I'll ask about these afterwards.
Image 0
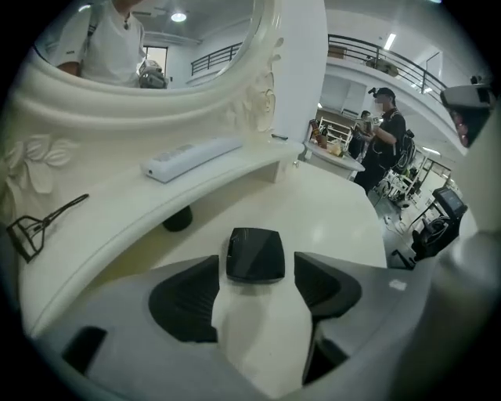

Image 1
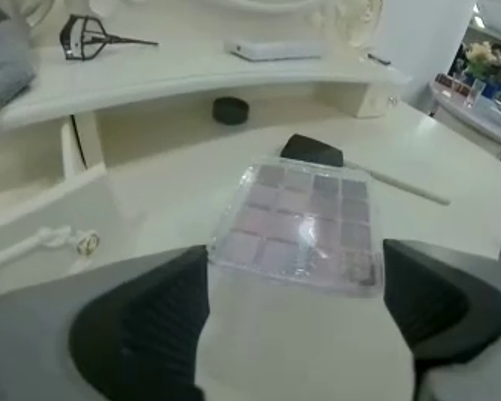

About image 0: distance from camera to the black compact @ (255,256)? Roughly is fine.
13 cm.
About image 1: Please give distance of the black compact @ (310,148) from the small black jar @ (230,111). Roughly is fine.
12 cm.
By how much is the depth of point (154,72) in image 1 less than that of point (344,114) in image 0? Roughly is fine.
302 cm.
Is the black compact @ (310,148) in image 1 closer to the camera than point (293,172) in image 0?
Yes.
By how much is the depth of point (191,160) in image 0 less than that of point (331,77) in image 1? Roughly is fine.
13 cm.
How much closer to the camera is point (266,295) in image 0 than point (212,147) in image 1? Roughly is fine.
15 cm.
